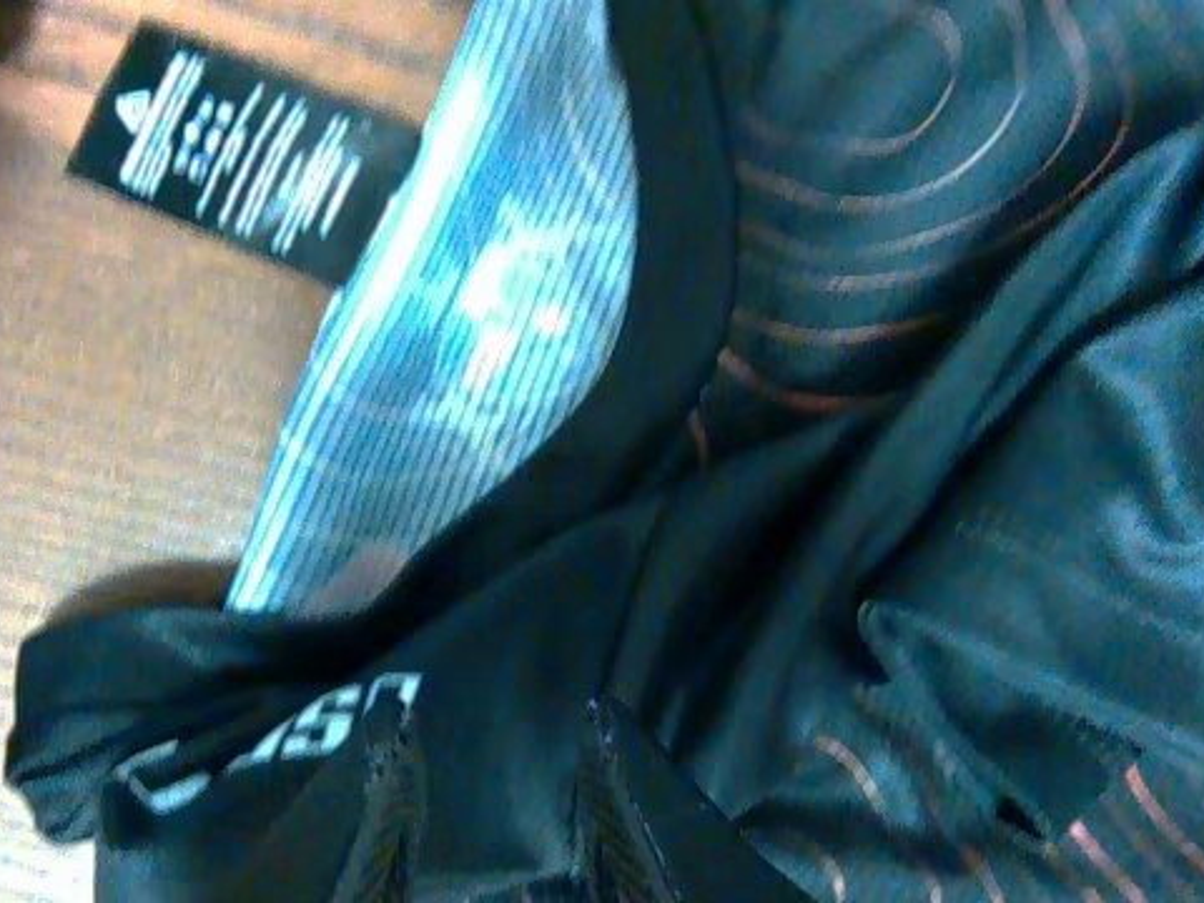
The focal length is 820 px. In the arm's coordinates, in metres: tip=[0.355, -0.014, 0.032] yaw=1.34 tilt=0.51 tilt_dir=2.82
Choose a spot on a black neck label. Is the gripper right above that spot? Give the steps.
Black neck label: pixel (232, 151)
Spot straight below the gripper: (484, 686)
Error right in the image ≈ -0.042 m
Error up in the image ≈ 0.085 m
Image right, in the arm's axes = (cos(yaw), sin(yaw)) = (cos(1.34), sin(1.34)) = (0.229, 0.973)
Image up, in the arm's axes = (-sin(yaw), cos(yaw)) = (-0.973, 0.229)
Move = error right × image right + error up × image up = -0.042 × (0.229, 0.973) + 0.085 × (-0.973, 0.229) = (-0.092, -0.021) m
New position = tip + move = (0.355, -0.014) + (-0.092, -0.021) = (0.263, -0.035) m
Distance to move = √((-0.092)² + (-0.021)²) = 0.094 m
Lined up (within 0.02 m)? 0.094 ≥ 0.02, so no
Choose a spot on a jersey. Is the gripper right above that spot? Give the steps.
Jersey: pixel (946, 505)
Spot straight below the gripper: (484, 686)
Error right in the image ≈ 0.073 m
Error up in the image ≈ 0.027 m
Image right, in the arm's axes = (cos(yaw), sin(yaw)) = (cos(1.34), sin(1.34)) = (0.229, 0.973)
Image up, in the arm's axes = (-sin(yaw), cos(yaw)) = (-0.973, 0.229)
Move = error right × image right + error up × image up = 0.073 × (0.229, 0.973) + 0.027 × (-0.973, 0.229) = (-0.010, 0.077) m
New position = tip + move = (0.355, -0.014) + (-0.010, 0.077) = (0.345, 0.063) m
Distance to move = √((-0.010)² + 0.077²) = 0.078 m
Lined up (within 0.02 m)? 0.078 ≥ 0.02, so no
